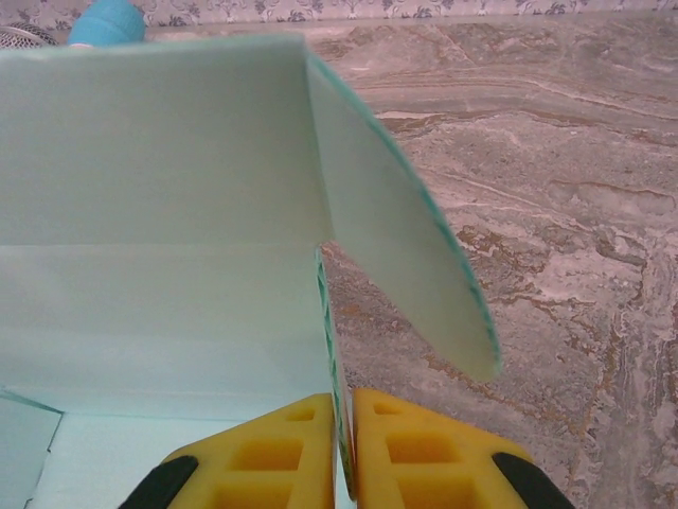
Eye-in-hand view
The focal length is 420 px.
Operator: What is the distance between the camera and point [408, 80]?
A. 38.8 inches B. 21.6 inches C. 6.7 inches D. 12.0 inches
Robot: D.
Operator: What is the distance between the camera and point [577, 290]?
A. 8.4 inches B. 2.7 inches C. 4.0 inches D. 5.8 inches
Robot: A.
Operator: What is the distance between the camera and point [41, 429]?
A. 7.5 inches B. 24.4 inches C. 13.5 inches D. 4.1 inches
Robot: A.
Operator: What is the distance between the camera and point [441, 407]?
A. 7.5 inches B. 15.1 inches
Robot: A.
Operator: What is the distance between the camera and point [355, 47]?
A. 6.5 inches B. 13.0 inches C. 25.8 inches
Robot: B.
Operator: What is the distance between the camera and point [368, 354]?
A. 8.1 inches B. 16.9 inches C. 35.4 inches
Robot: A.
